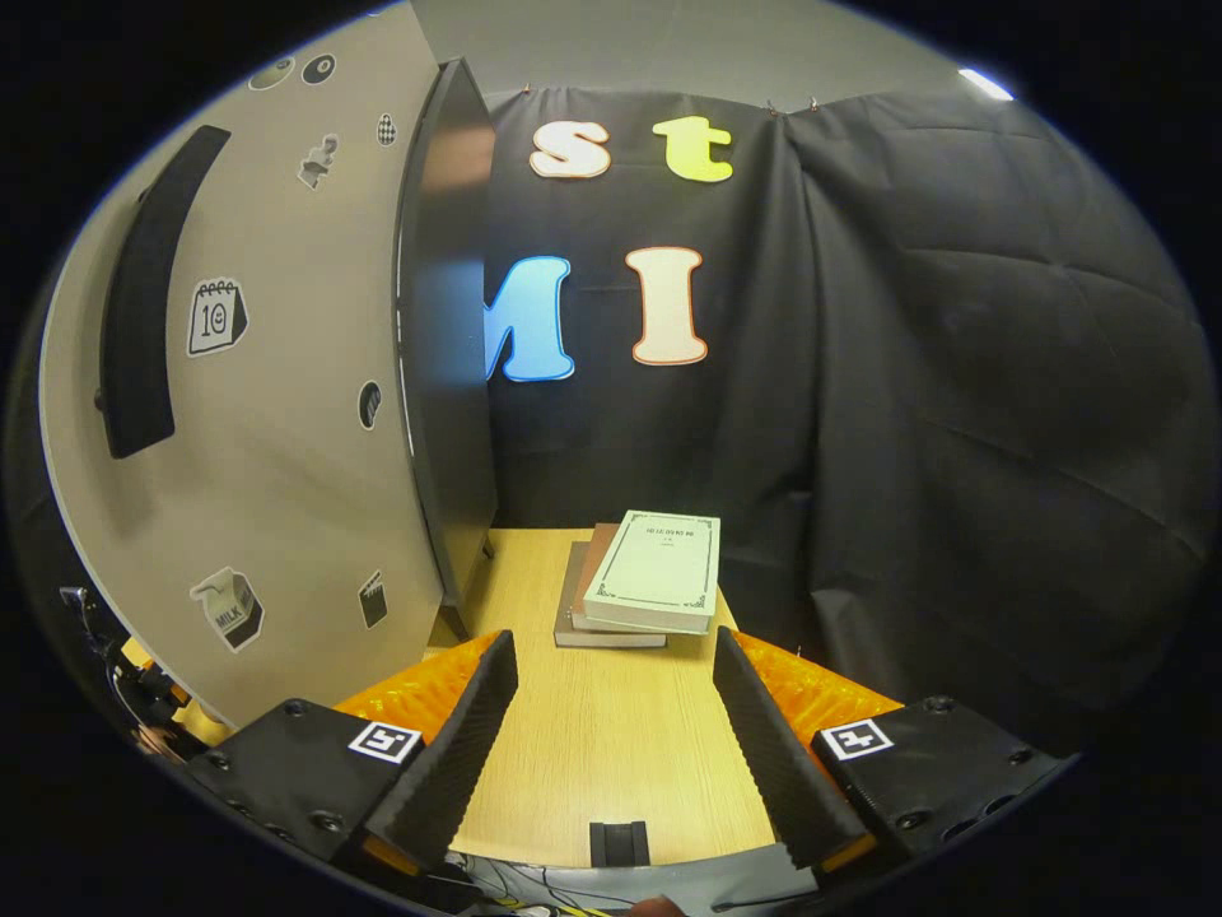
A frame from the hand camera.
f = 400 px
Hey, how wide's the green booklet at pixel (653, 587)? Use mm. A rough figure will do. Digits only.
163
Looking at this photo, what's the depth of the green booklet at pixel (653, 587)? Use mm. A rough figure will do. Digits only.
504
